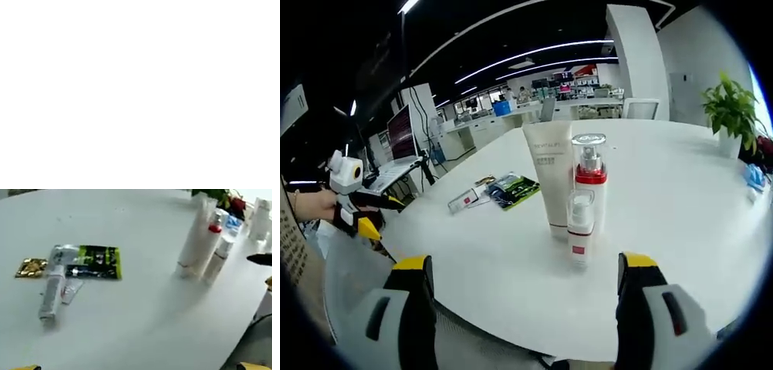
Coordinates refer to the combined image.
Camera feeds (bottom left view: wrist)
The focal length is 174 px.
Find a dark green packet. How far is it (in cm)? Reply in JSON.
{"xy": [96, 262], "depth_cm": 36.2}
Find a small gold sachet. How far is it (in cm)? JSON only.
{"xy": [30, 267], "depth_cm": 31.8}
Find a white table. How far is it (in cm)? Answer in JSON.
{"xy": [124, 330], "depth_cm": 26.0}
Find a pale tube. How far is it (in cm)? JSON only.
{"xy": [51, 297], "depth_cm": 23.9}
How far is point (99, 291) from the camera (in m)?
0.307
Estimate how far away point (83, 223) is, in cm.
50.2
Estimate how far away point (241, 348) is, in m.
0.274
